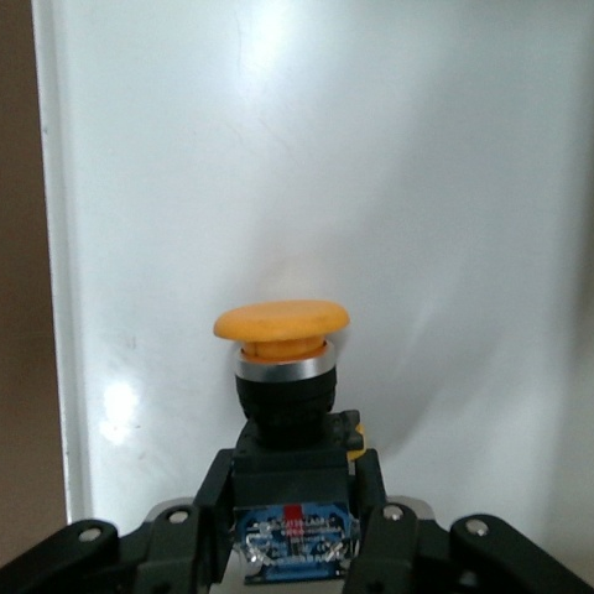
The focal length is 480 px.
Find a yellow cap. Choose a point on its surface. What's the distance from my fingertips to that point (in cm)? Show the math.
Where the fingertips would meet: at (296, 473), depth ≈ 16.4 cm
Yellow cap: at (277, 331), depth ≈ 13.7 cm
Forward = object depth − fingertip depth = 13.7 − 16.4 = -2.7 cm
Right of the fingertips ≈ -0.4 cm
Down from the fingertips ≈ -5.1 cm
Straight-line distance = √(forward² + right² + down²) = √((-2.7)² + (-0.4)² + (-5.1)²) = 5.8 cm
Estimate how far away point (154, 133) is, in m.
0.173
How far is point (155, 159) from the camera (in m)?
0.175
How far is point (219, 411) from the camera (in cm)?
19.7
